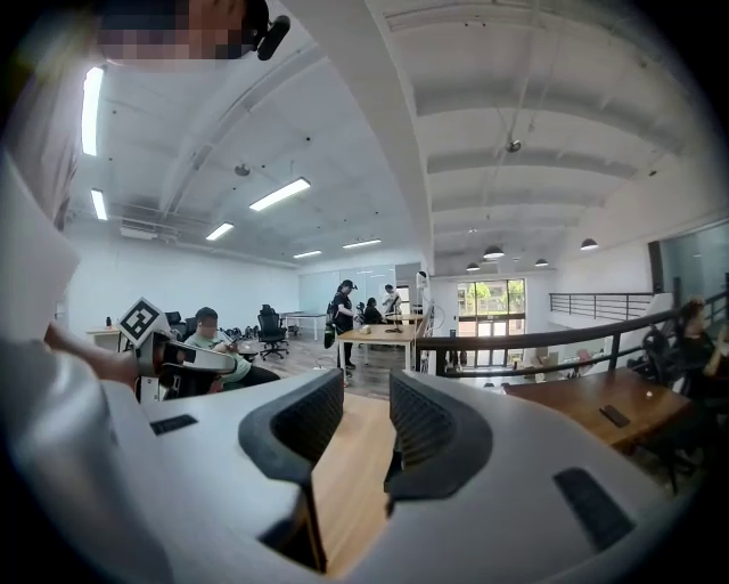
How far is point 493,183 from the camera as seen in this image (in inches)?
104.86

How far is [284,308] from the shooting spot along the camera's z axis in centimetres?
581.9

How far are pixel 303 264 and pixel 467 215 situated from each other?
5440 millimetres

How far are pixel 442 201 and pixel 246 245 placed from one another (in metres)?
5.750

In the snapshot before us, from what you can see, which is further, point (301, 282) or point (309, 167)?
point (301, 282)

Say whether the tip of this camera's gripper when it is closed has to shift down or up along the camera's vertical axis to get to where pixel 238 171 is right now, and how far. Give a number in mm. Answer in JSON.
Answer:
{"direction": "up", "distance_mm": 1494}

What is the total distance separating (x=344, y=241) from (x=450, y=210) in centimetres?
333.9

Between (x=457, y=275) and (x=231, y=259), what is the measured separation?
7631 millimetres

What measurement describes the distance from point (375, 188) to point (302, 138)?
1.874 metres

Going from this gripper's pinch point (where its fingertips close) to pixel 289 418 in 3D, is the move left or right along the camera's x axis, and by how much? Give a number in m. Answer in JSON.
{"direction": "left", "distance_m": 0.025}

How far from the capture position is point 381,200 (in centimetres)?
391.4

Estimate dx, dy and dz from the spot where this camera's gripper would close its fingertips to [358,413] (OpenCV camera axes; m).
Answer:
(-0.021, 0.524, 0.586)

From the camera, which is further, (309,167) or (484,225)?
(484,225)

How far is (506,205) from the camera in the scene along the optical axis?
10.198ft

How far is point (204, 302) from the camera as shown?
3601mm

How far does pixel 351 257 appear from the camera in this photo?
228.42 inches

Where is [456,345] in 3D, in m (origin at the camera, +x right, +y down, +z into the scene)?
(0.559, 0.343, 0.946)

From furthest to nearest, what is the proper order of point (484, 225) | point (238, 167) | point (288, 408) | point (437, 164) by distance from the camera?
point (484, 225) > point (437, 164) > point (238, 167) > point (288, 408)

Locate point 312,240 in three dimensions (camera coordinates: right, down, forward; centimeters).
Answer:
(-187.1, -175.9, 595.5)

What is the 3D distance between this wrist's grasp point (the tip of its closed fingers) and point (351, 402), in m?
0.863

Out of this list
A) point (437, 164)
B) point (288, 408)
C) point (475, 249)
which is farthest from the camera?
point (475, 249)

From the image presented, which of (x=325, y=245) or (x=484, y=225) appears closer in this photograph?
(x=484, y=225)

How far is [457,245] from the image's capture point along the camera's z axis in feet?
18.231

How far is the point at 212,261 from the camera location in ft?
12.678

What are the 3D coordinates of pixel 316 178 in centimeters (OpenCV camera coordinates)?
(-95.0, -216.9, 298.4)

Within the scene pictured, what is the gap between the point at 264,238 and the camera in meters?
5.311

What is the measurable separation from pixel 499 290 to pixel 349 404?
6555 mm
